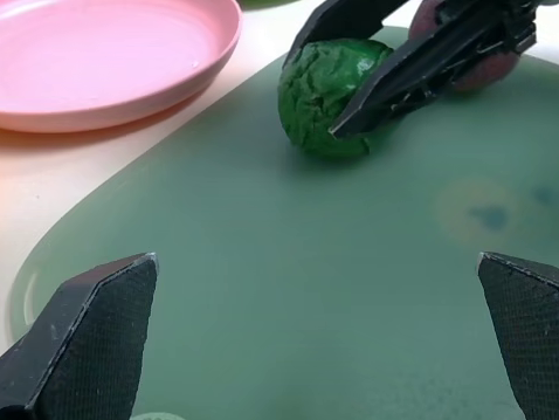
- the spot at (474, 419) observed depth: 5 inches
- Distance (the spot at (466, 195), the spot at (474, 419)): 4 inches
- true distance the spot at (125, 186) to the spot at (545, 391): 8 inches
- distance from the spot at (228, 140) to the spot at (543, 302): 7 inches
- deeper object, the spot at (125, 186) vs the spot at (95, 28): the spot at (95, 28)
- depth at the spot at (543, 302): 3 inches
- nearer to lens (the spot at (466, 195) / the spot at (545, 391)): the spot at (545, 391)
